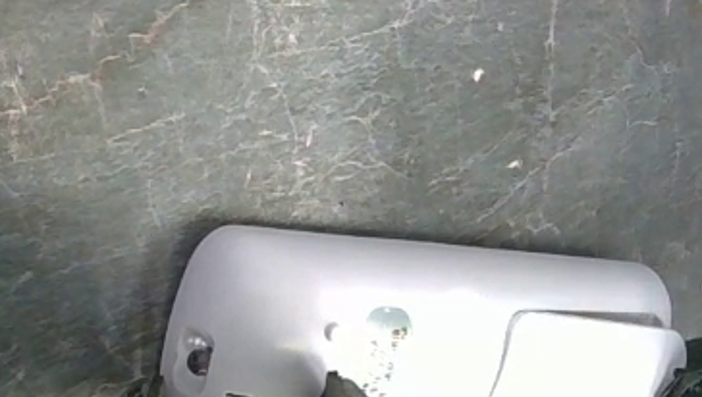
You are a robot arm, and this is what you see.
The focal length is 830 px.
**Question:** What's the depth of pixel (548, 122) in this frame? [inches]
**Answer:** ~8.0 inches

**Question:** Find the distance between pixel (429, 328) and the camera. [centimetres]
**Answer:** ~16.2 centimetres

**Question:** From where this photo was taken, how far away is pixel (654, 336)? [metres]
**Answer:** ~0.202 metres

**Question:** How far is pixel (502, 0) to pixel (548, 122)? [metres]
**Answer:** ~0.034 metres

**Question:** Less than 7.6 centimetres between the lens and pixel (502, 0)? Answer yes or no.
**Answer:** no

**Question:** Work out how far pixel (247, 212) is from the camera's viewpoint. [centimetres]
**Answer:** ~15.4 centimetres

